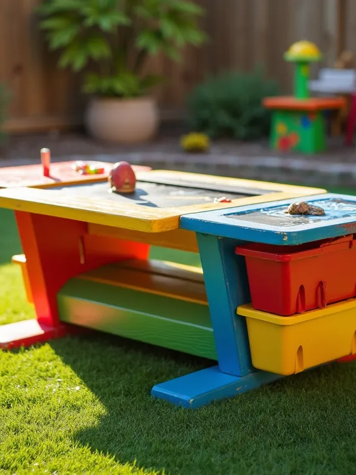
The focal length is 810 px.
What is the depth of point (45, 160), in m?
3.63
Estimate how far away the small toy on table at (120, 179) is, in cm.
325.2
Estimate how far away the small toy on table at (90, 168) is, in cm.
373.0
